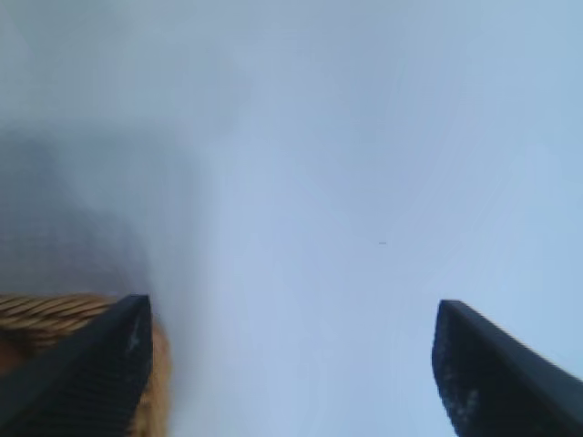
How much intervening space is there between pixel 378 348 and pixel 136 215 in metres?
0.188

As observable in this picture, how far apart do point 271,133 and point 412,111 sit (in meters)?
0.095

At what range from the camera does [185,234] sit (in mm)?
315

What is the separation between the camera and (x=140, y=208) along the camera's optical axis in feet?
1.025

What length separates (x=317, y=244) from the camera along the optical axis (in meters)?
0.318

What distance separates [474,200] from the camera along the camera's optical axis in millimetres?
323

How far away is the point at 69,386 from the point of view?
0.080m

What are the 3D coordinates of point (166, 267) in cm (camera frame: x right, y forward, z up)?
(-8.9, 31.5, -3.9)

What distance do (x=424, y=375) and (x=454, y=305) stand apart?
0.772ft

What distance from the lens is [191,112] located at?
30.7 cm

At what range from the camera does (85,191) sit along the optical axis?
31.0 cm

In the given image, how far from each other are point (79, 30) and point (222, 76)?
9.4 cm

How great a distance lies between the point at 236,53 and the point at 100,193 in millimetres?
129

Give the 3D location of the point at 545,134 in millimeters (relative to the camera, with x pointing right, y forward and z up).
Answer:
(169, 323, 52)

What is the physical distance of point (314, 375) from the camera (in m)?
0.325

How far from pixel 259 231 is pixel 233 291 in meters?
0.044

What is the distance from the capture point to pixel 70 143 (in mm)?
307

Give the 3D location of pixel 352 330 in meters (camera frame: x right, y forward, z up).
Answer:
(0.038, 0.322, -0.084)
